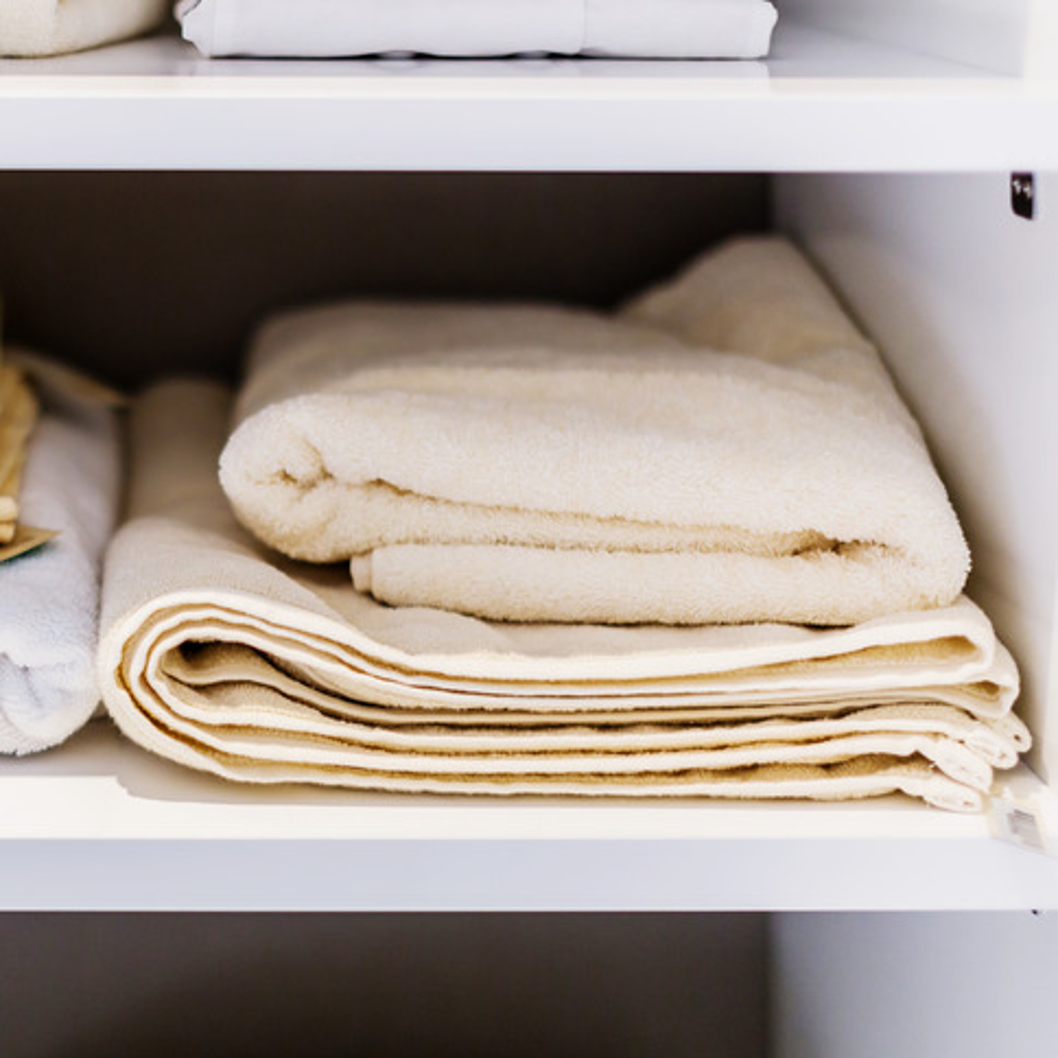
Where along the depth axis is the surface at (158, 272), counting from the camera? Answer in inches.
54.3

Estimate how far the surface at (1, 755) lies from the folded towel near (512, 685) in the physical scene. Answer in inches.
8.3

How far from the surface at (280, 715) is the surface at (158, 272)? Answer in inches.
18.9

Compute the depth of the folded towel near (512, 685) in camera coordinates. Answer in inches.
37.9

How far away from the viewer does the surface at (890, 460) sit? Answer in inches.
39.1

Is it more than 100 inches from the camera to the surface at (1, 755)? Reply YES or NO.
NO.

